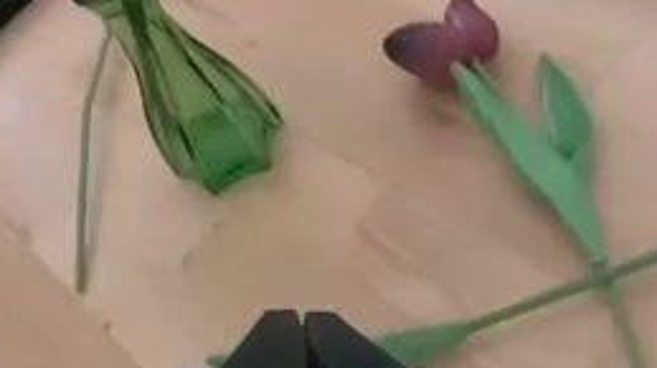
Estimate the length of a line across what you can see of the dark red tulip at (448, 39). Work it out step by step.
Actual span ~ 4.5 cm
Edge pixels: (407, 70), (485, 12)
Apparent span = sqrt((485 - 407)**2 + (70 - 12)**2) = 97 px
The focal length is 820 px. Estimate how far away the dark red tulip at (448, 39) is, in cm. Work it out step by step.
Distance = focal length * actual span / apparent span = 820 * 4.5 / 97 = 38.0 cm
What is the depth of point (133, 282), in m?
0.42
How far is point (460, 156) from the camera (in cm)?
37.8
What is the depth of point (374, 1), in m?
0.47
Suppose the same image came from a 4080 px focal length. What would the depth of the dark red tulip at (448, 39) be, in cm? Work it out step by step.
Distance = focal length * actual span / apparent span = 4080 * 4.5 / 97 = 189.3 cm
